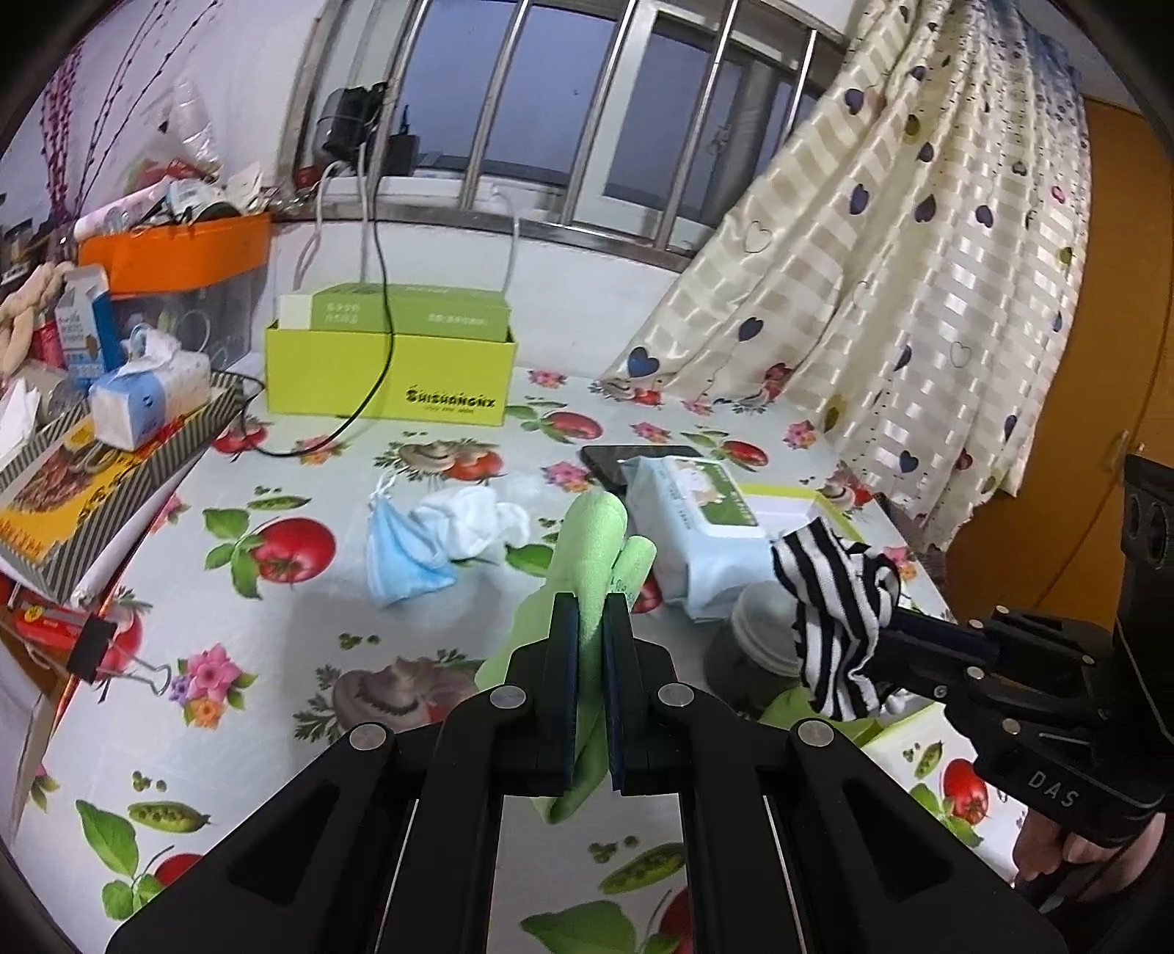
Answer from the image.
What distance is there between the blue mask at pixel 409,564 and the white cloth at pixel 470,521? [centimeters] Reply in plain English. The distance from the blue mask at pixel 409,564 to the white cloth at pixel 470,521 is 4.8 cm.
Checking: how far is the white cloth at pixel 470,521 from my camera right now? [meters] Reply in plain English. The depth of the white cloth at pixel 470,521 is 0.281 m.
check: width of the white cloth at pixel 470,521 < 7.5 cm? yes
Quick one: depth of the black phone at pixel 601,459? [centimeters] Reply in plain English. From where the picture was taken, the black phone at pixel 601,459 is about 45.9 cm away.
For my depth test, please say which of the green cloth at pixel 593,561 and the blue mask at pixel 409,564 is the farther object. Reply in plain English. When the green cloth at pixel 593,561 and the blue mask at pixel 409,564 are compared by camera distance, the farther is the blue mask.
